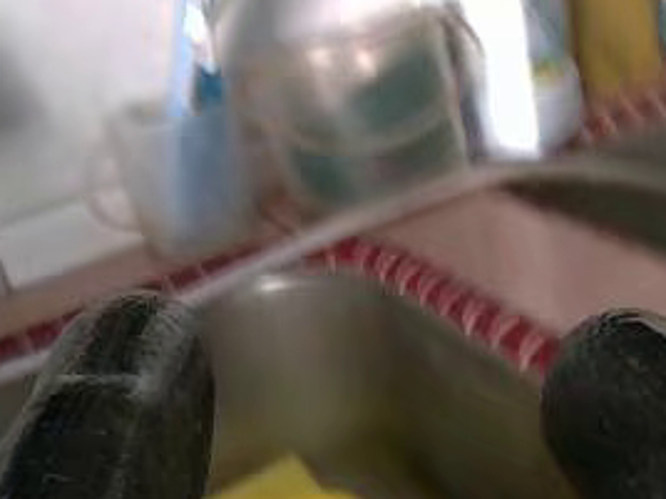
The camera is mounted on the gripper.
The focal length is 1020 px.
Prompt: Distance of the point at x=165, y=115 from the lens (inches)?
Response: about 20.6in

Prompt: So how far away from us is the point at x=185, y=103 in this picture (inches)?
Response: about 20.3in

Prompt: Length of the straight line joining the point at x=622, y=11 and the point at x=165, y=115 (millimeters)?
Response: about 314mm

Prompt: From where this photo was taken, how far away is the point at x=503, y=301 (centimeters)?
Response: about 42.7cm

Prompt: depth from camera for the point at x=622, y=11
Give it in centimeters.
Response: about 65.2cm

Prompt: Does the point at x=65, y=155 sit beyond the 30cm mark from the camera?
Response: yes

